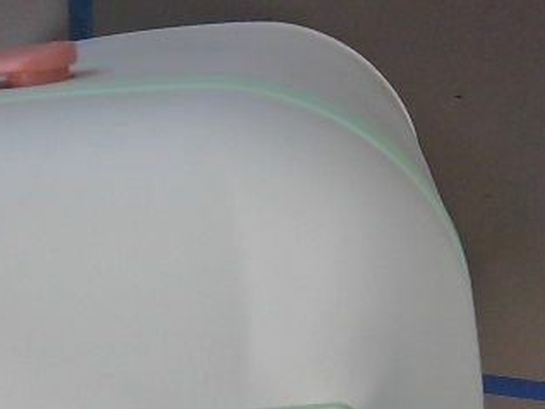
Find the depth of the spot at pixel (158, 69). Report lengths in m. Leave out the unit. 0.18
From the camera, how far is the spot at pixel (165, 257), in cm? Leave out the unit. 15
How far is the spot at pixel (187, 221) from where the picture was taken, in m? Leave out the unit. 0.15
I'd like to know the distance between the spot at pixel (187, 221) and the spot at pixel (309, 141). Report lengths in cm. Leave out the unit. 3
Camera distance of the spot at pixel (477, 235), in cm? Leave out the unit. 33
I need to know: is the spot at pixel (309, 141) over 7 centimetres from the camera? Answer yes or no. yes
